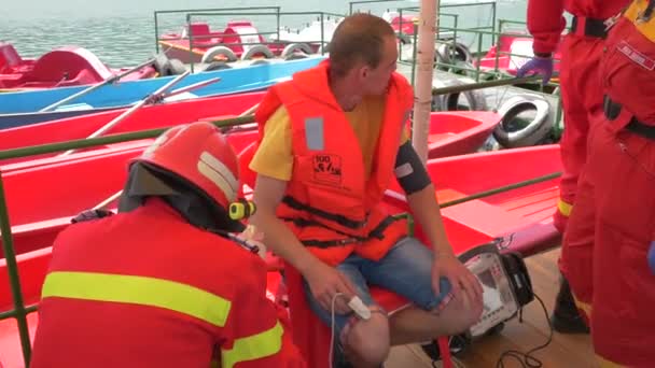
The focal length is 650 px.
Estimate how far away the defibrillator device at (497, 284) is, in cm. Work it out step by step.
Edge pixels: (486, 243), (486, 333)
Actual span ≈ 32.3 cm
Apparent span = 333 - 243 = 90 px
Depth = focal length · actual span / apparent span = 650 · 32.3 / 90 = 233.3 cm
